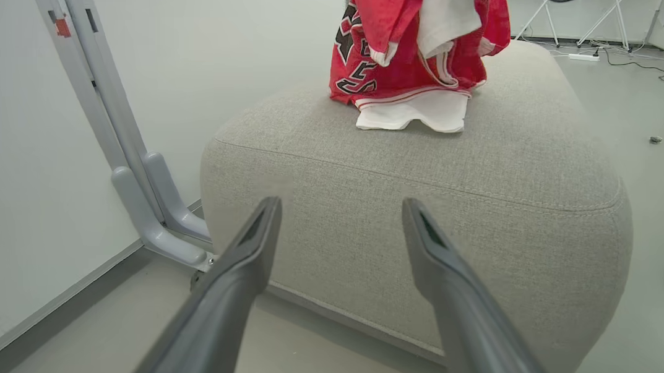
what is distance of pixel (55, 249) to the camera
493 mm
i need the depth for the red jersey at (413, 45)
349 mm
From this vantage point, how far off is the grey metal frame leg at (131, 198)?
588 mm
